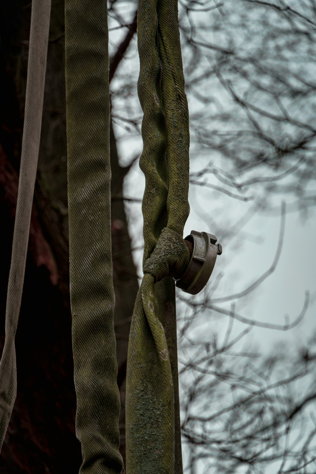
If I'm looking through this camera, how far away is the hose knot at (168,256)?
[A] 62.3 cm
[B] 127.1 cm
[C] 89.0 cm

[B] 127.1 cm

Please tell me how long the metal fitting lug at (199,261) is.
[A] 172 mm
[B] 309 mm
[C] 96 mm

[C] 96 mm

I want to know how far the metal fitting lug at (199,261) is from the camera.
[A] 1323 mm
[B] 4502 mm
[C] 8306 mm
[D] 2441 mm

[A] 1323 mm

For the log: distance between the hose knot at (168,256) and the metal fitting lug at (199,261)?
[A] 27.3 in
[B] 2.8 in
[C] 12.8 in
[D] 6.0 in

[B] 2.8 in

